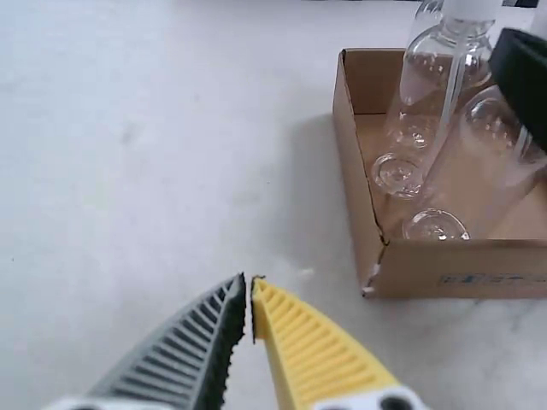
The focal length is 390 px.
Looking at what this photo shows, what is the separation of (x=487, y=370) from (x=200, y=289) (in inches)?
5.69

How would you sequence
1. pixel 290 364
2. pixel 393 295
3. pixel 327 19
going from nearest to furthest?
1. pixel 290 364
2. pixel 393 295
3. pixel 327 19

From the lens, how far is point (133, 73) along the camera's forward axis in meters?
0.322

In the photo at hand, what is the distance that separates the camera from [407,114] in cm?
20.8

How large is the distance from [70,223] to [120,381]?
0.577 feet

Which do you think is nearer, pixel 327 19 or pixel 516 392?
pixel 516 392

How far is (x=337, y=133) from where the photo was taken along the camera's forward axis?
0.272 m

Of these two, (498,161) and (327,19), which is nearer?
(498,161)

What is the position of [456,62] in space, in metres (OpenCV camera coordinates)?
(0.081, -0.064, 0.171)

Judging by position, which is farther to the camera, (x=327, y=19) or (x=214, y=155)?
(x=327, y=19)

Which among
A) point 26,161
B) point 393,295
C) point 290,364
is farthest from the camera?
point 26,161

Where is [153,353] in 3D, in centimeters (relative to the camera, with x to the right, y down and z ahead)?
(-2.8, 3.4, 8.9)

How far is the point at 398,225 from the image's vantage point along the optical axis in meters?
0.228

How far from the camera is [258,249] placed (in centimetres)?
22.0

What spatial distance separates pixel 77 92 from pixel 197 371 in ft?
0.951

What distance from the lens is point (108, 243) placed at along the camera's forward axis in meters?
0.222

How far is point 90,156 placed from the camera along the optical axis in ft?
0.867

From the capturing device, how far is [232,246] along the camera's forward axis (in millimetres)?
221

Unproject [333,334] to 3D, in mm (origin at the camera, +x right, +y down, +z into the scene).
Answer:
(16, 34, 102)

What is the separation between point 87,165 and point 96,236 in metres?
0.060

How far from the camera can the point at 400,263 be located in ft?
0.572

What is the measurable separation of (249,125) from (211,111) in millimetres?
33

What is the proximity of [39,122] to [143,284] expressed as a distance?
0.166 metres
